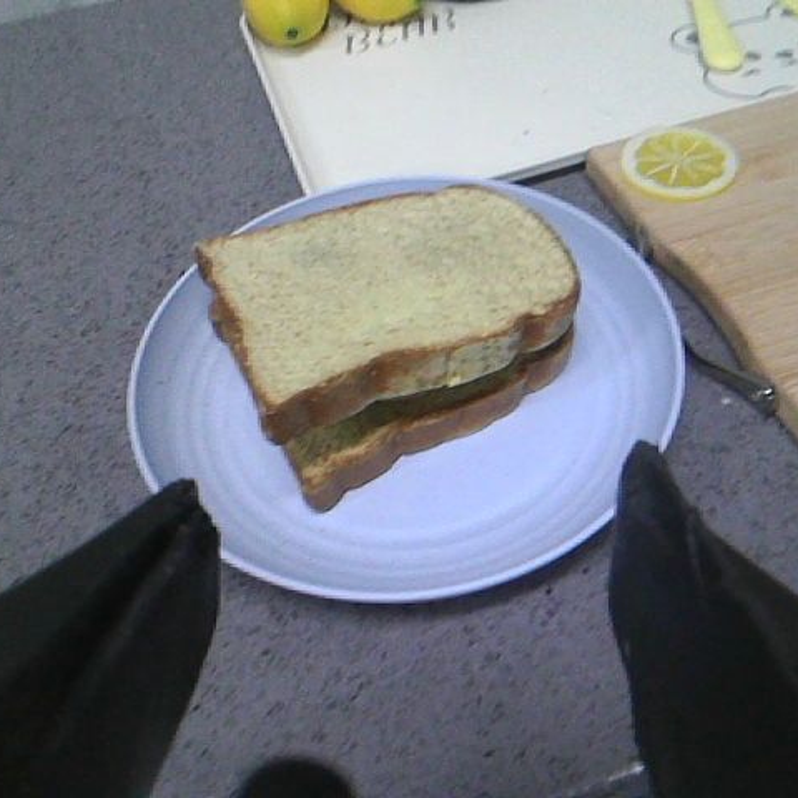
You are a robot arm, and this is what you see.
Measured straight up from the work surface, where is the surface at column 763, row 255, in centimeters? 1.6 cm
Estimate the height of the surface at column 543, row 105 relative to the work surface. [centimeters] 0.0 cm
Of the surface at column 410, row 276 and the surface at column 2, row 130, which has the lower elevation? the surface at column 2, row 130
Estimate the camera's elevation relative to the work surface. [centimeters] 28.1 cm
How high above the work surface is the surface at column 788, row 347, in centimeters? 1.7 cm
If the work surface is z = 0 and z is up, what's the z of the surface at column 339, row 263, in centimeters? 6.0 cm
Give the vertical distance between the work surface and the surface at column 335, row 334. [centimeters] 6.4 cm
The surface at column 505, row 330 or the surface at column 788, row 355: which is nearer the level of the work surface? the surface at column 788, row 355
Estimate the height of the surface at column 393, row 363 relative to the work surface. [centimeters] 6.0 cm
